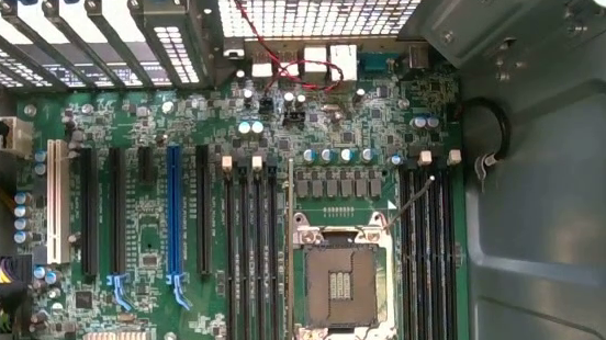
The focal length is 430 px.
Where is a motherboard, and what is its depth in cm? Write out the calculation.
Position in the image: (186, 275)
Edges: (32, 281), (464, 253)
Apparent size = sqrt((464 - 32)**2 + (281 - 253)**2) = 433 px
Real size ~ 30.6 cm
Depth = focal length * real size / apparent size = 430 * 30.6 / 433 = 30.4 cm
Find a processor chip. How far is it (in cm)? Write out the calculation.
Position in the image: (341, 294)
Edges: (340, 246), (342, 326)
Apparent size = sqrt((342 - 340)**2 + (326 - 246)**2) = 80 px
Real size ~ 5.7 cm
Depth = focal length * real size / apparent size = 430 * 5.7 / 80 = 30.6 cm
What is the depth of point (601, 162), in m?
0.184
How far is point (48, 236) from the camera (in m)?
0.297
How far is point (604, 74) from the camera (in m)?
0.180
